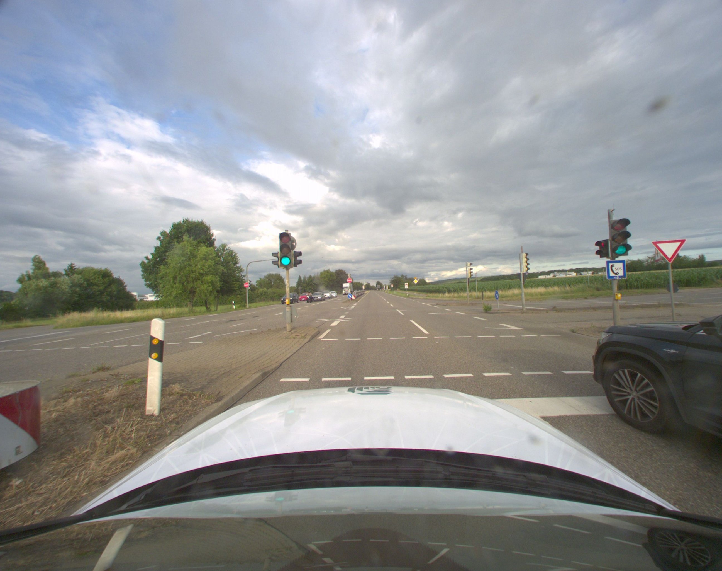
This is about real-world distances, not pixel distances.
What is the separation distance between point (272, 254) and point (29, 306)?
9153 cm

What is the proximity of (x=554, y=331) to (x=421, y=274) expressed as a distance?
35.3 metres

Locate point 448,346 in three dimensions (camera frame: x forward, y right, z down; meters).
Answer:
(7.06, 2.15, 1.60)

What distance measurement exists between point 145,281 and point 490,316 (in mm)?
38470

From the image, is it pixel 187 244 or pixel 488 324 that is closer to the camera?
pixel 488 324

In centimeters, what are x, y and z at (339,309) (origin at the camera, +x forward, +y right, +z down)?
(2086, -201, 199)

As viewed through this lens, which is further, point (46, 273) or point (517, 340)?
point (46, 273)

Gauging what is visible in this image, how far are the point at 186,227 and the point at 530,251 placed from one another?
125ft

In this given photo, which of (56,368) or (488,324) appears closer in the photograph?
(56,368)

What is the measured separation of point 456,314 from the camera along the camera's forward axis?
621 inches

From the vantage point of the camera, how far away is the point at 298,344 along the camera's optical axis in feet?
24.9

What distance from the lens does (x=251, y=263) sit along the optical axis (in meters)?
34.0

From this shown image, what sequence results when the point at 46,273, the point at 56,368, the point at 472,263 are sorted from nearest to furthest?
1. the point at 56,368
2. the point at 472,263
3. the point at 46,273

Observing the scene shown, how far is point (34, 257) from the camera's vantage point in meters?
66.8

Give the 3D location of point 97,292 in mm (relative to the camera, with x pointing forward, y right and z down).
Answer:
(75970, -75442, 2500)

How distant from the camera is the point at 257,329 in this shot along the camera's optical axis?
1112 cm

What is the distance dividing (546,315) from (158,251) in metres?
39.2

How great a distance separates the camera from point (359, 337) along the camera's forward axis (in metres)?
8.49

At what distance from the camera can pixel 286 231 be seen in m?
9.47

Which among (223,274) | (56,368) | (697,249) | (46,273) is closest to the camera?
(56,368)

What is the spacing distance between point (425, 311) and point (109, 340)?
630 inches

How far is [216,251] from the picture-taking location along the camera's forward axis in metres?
36.8

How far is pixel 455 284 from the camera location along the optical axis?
205ft
